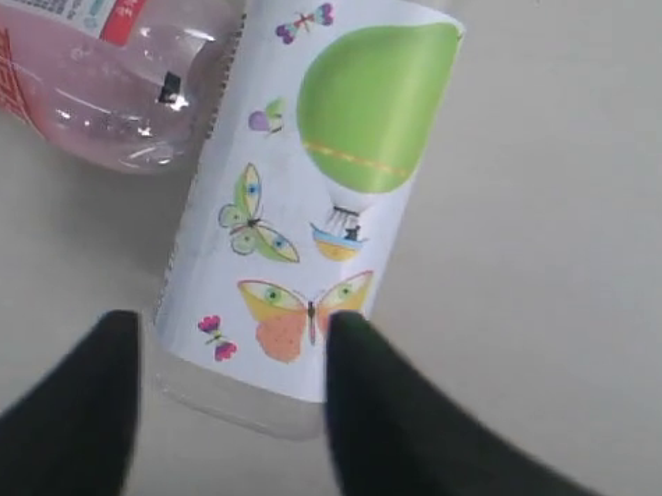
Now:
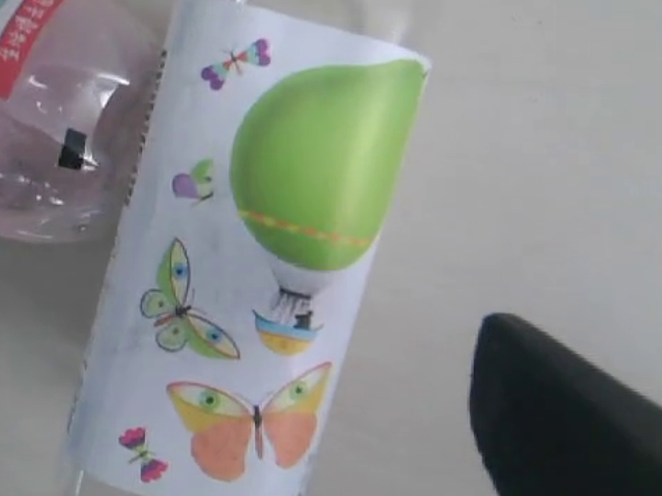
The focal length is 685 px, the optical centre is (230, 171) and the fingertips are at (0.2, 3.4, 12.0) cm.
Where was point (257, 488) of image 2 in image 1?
[309, 369]
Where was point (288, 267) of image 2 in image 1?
[342, 189]
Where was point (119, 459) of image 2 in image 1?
[197, 341]
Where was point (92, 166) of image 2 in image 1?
[183, 105]
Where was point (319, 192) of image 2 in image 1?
[370, 128]
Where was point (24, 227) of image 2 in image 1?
[124, 157]
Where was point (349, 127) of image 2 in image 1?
[396, 76]
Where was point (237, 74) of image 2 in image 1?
[305, 31]
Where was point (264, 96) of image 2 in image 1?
[326, 50]
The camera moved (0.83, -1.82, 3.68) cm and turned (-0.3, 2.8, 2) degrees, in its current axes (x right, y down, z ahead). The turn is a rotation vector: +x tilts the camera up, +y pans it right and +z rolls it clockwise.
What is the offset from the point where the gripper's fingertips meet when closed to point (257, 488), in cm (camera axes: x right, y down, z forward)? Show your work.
Same point in image 1: (309, 369)
Lens distortion: small
With the camera's turn undone = (309, 369) rotated by (0.3, -2.8, -2) degrees = (282, 362)
Parallax in y = 362 − 488 = -126 px
Pixels from centre = 362 − 171 = 191 px
Depth = (focal length × move down − pixels from centre × move ahead) / parallax = (685 × (-1.82) − 191 × 3.68) / (-126) = (-1246.7 − 702.88) / (-126) = -1949.58 / (-126) = 15.5 cm
Right of the camera = (x − centre x) × depth / focal length = (257 − 230) × 15.5 / 685 = 0.6 cm
Down from the camera = (y − centre y) × depth / focal length = (488 − 171) × 15.5 / 685 = 7.2 cm
From the fingertips = (right, down, depth) − fingertips = (0.6, 7.2, 15.5) − (0.2, 3.4, 12.0) = (0.4, 3.8, 3.5) cm
Between the fingers? no
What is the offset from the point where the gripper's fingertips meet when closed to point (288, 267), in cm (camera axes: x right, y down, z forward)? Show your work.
Same point in image 1: (342, 189)
Lens distortion: small
With the camera's turn undone = (342, 189) rotated by (0.3, -2.8, -2) degrees = (308, 182)
Parallax in y = 182 − 267 = -85 px
Pixels from centre = 182 − 171 = 11 px
Depth = (focal length × move down − pixels from centre × move ahead) / parallax = (685 × (-1.82) − 11 × 3.68) / (-85) = (-1246.7 − 40.48) / (-85) = -1287.18 / (-85) = 15.1 cm
Right of the camera = (x − centre x) × depth / focal length = (288 − 230) × 15.1 / 685 = 1.3 cm
Down from the camera = (y − centre y) × depth / focal length = (267 − 171) × 15.1 / 685 = 2.1 cm
From the fingertips = (right, down, depth) − fingertips = (1.3, 2.1, 15.1) − (0.2, 3.4, 12.0) = (1.1, -1.3, 3.1) cm
Between the fingers? no
